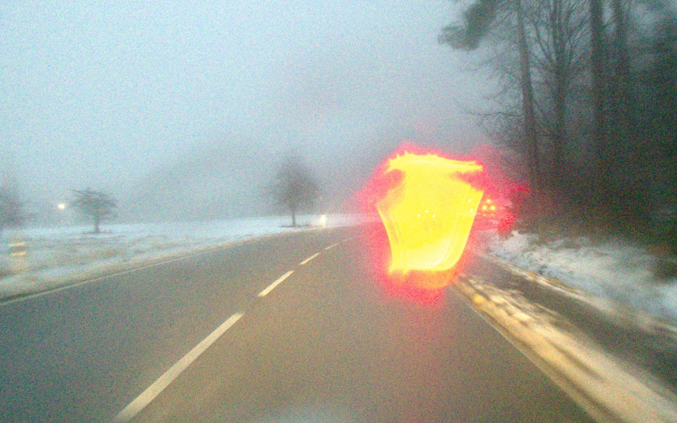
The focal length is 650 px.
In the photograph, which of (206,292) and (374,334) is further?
(206,292)

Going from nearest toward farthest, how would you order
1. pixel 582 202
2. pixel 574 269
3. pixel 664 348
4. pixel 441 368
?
pixel 441 368
pixel 664 348
pixel 574 269
pixel 582 202

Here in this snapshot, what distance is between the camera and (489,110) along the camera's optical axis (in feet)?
138

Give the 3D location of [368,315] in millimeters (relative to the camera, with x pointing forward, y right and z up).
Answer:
(9225, 424, -1423)

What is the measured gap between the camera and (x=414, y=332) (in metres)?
8.01

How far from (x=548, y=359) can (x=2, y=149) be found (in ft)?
31.7

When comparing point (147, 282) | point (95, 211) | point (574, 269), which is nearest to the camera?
point (147, 282)

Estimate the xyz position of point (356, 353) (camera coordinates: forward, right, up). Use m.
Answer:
(6.77, 0.19, -1.42)

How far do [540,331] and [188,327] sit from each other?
4329 mm

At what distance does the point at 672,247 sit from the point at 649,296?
312 centimetres

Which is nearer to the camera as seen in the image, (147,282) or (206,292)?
(206,292)

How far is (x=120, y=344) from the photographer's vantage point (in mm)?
7040

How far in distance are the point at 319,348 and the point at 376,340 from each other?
3.18 ft

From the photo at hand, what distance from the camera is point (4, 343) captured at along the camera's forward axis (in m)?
6.83

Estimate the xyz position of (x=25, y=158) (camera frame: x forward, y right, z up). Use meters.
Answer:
(11.60, -5.55, 0.89)

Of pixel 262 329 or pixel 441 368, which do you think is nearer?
pixel 441 368

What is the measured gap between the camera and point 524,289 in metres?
11.6

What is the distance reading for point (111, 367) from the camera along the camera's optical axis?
593 cm

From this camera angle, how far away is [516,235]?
1164 inches

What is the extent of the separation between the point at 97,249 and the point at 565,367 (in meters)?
18.4

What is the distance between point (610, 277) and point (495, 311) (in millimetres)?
6520

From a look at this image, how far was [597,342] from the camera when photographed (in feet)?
22.7

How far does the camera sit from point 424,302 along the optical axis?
10677mm
